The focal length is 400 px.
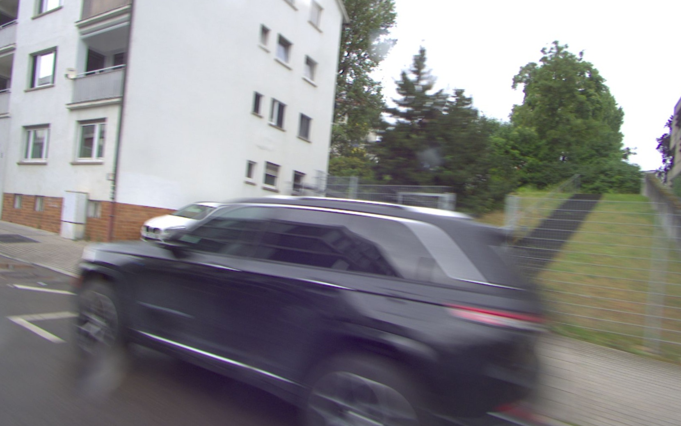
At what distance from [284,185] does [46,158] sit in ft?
30.5

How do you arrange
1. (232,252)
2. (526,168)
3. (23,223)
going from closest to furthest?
(232,252) < (23,223) < (526,168)

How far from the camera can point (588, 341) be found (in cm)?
748

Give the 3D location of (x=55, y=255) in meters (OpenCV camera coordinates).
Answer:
(-7.06, 1.01, 9.87)

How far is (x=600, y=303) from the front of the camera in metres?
9.32

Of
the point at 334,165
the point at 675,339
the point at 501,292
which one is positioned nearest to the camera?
the point at 501,292

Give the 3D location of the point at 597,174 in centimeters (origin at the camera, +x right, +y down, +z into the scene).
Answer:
(2011, -289, 3234)

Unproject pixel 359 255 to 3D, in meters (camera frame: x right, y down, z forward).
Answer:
(0.13, 0.29, 2.81)

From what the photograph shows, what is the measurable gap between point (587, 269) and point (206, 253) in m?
11.2

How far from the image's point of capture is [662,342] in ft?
24.7

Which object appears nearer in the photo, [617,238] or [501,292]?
[501,292]

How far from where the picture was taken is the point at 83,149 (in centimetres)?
1419

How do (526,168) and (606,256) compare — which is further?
(526,168)

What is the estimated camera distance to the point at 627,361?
6.38 meters

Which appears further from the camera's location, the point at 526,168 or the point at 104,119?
the point at 526,168

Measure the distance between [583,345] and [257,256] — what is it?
6480 mm

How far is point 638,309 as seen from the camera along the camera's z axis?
9.07 meters

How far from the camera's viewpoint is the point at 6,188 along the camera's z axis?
16100mm

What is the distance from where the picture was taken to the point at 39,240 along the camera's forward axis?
11857mm

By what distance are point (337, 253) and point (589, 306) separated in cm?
857

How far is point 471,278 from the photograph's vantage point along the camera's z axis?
2450 millimetres

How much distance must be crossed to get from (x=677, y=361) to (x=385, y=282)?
24.2 feet

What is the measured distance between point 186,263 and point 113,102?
1159 cm
